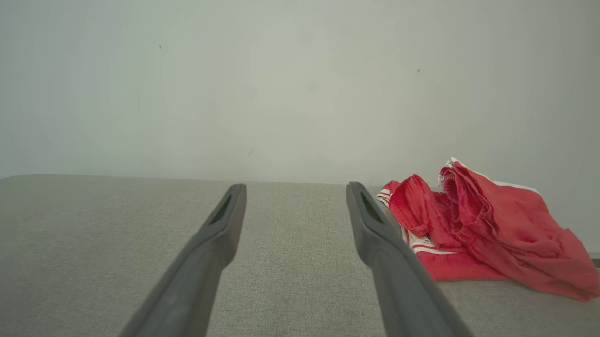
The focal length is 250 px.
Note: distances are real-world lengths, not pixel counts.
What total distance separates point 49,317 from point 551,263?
478 millimetres

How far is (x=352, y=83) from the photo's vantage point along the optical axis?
1.824 ft

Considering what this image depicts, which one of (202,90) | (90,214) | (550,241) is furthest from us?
(202,90)

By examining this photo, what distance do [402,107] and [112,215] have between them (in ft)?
1.908

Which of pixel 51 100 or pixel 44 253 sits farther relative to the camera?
pixel 51 100

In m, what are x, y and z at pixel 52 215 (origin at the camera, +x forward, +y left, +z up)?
(0.356, 0.357, -0.068)

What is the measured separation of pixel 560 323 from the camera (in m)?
0.223

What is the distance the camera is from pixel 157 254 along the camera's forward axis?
0.945 feet

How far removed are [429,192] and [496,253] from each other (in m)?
0.107

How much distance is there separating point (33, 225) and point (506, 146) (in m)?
0.907

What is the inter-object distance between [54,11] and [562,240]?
38.42 inches

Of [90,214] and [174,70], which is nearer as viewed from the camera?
[90,214]

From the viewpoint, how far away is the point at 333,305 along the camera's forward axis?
23.7cm

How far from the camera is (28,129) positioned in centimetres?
65.9

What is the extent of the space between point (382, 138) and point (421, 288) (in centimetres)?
57.2

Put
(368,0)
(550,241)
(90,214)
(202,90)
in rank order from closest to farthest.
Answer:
(550,241), (90,214), (368,0), (202,90)

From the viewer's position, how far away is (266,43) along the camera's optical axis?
20.98 inches

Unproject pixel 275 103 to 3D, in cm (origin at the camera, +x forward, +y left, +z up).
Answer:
(58.5, 5.7, 15.0)

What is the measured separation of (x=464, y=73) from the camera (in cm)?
53.3

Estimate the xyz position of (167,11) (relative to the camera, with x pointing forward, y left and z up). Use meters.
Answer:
(0.518, 0.279, 0.331)

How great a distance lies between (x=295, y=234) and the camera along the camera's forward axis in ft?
1.064

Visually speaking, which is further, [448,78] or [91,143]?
[91,143]

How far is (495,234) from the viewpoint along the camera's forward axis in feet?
0.801
